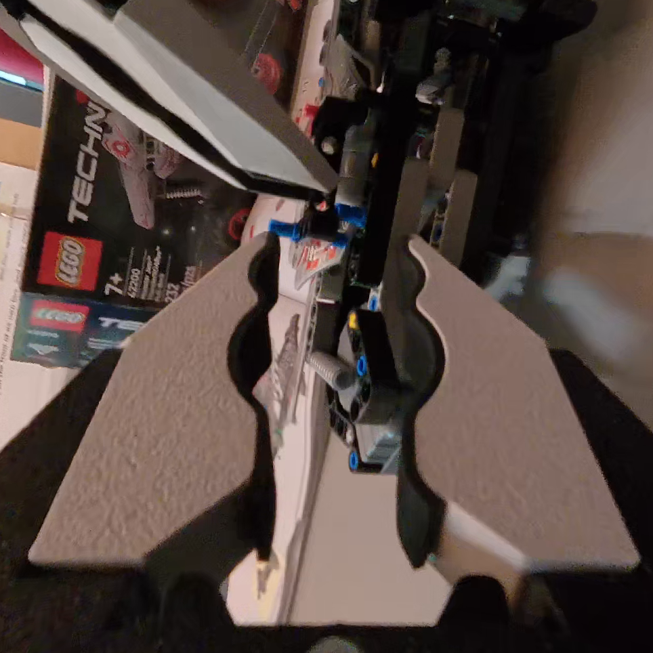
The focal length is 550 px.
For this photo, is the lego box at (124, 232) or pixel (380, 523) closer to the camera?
pixel (380, 523)
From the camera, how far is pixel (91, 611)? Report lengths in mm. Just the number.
61
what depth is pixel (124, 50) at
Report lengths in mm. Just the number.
125
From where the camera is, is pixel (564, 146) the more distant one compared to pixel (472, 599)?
Yep
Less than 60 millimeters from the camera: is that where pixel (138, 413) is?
Nope
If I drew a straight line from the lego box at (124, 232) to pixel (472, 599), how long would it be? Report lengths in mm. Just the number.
313
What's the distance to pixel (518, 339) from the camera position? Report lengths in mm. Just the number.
97
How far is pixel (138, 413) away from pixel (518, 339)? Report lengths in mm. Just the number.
65
